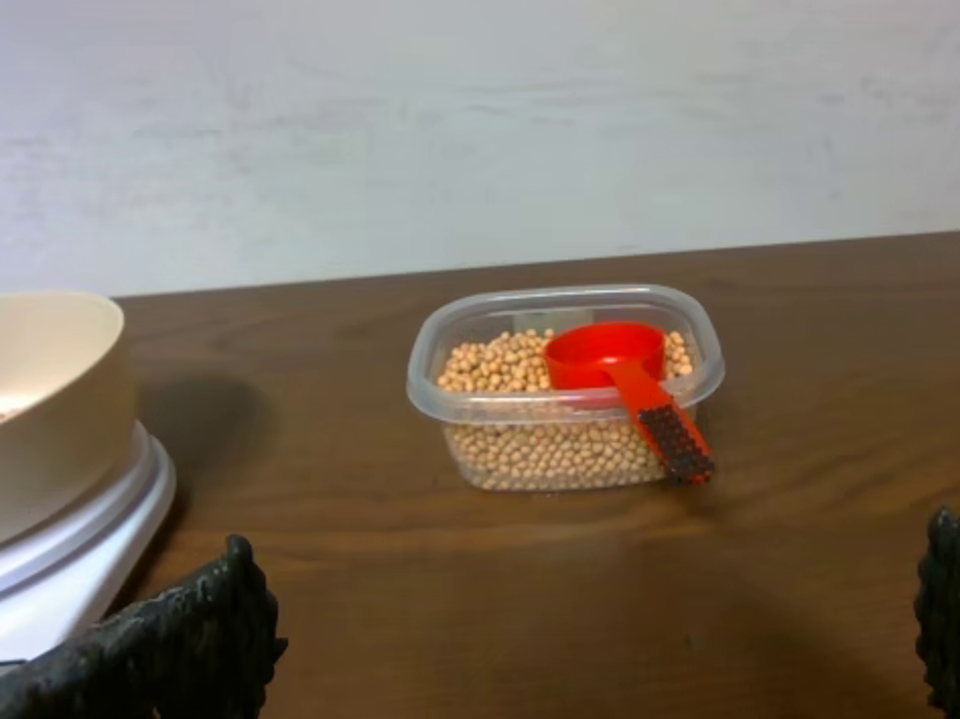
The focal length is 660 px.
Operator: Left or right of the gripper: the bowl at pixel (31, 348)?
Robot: left
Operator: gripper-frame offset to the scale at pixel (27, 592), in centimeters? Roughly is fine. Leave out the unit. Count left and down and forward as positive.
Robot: (+24, +14, +14)
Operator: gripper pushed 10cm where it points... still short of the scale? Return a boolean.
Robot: True
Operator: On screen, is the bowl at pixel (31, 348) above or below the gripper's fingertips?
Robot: Above
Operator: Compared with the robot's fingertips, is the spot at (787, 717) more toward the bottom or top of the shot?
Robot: Bottom
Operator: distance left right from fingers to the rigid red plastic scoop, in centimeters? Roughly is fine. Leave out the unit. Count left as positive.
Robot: -2
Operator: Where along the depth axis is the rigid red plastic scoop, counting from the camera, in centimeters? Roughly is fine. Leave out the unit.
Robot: 37
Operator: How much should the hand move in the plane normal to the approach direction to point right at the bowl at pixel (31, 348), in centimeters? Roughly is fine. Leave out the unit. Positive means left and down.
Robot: (+30, +7)
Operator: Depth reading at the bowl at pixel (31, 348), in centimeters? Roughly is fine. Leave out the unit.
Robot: 36
